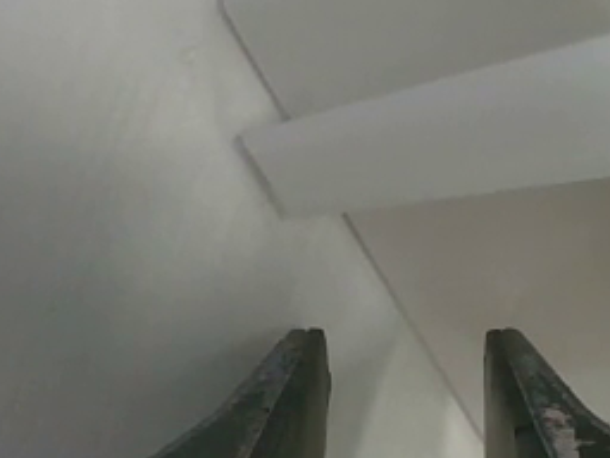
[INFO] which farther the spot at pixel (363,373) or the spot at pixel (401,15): spot at pixel (363,373)
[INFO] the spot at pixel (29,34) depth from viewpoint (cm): 13.7
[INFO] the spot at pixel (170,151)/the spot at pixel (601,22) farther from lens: spot at pixel (170,151)
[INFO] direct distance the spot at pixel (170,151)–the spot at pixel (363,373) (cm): 4.6
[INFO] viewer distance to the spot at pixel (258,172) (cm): 15.4
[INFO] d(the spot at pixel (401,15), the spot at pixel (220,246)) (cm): 4.5
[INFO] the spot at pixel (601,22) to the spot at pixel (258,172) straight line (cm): 6.7
